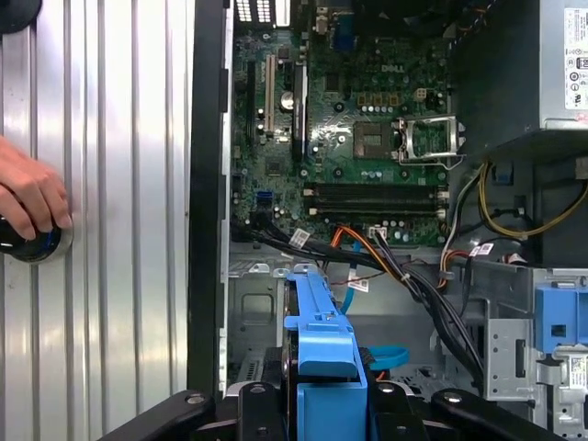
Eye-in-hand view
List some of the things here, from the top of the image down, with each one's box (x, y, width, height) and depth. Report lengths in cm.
- grey power supply unit: [452, 0, 136, 161]; 29.8 cm
- green computer motherboard: [232, 29, 216, 217]; 41.1 cm
- yellow cable: [479, 163, 109, 76]; 38.5 cm
- black cable bundle: [232, 215, 251, 175]; 31.2 cm

